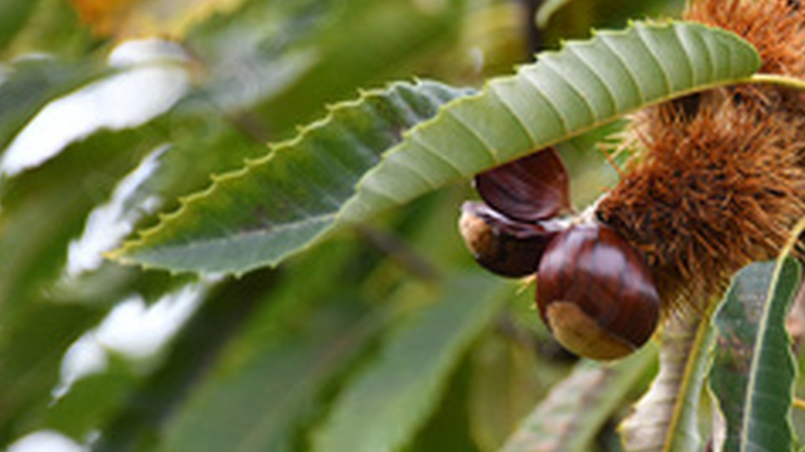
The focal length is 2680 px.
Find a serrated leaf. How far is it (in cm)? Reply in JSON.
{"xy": [429, 141], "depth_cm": 52.5}
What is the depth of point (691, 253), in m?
0.589
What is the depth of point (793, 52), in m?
0.588
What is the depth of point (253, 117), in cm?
89.3
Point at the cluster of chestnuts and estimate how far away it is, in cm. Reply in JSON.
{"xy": [562, 256], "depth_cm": 56.0}
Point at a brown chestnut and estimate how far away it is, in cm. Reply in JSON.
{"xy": [596, 293], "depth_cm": 55.6}
